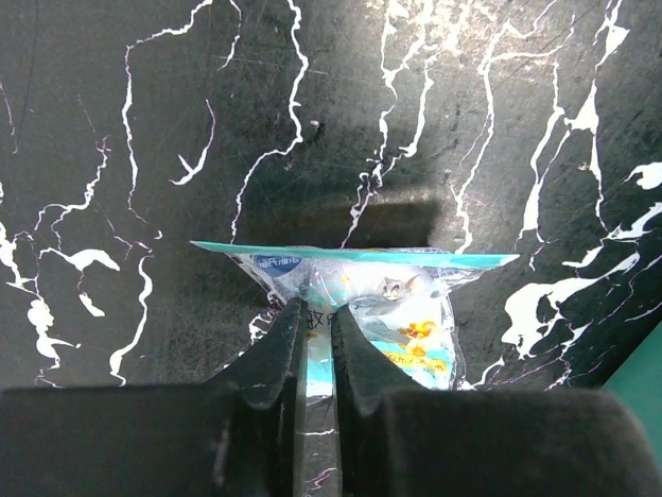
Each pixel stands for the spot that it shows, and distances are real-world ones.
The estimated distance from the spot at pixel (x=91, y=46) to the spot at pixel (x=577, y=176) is 14 centimetres.
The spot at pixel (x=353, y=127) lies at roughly 12 centimetres from the camera.
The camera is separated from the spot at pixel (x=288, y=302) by 14 centimetres.
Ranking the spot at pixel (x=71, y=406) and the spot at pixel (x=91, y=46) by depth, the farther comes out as the spot at pixel (x=91, y=46).
